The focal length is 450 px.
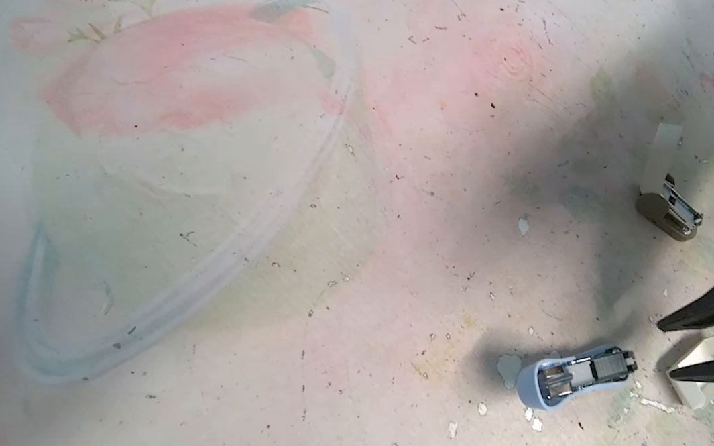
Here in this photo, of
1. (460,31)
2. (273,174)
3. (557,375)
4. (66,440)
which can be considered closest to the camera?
(66,440)

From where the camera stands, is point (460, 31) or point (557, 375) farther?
point (460, 31)

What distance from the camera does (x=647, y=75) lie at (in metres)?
0.410

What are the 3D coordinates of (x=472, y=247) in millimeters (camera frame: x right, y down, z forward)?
(83, 17, 308)

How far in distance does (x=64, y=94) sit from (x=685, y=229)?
1.467 ft

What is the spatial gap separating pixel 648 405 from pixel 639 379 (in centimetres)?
1.8

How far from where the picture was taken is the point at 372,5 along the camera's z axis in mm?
364

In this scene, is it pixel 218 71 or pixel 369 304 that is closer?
pixel 369 304

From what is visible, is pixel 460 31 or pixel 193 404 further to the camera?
pixel 460 31

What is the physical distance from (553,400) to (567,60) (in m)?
0.286

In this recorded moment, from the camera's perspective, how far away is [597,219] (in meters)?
0.338

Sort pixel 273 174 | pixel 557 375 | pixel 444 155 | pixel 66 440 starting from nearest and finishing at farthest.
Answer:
pixel 66 440, pixel 557 375, pixel 273 174, pixel 444 155

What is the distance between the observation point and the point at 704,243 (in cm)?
35.5

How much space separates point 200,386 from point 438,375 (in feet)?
0.434

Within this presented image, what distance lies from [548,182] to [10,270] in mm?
333

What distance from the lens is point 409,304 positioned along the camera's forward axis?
285mm

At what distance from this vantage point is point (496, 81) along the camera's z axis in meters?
0.365

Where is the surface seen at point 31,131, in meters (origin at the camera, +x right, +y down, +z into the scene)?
(-0.168, -0.044, 0.283)

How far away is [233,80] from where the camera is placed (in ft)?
1.042

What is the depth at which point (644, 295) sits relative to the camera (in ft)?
1.057

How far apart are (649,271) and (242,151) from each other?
12.53 inches

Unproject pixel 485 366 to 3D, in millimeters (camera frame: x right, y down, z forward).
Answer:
(85, 89, 280)

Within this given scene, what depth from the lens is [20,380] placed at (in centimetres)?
24.0
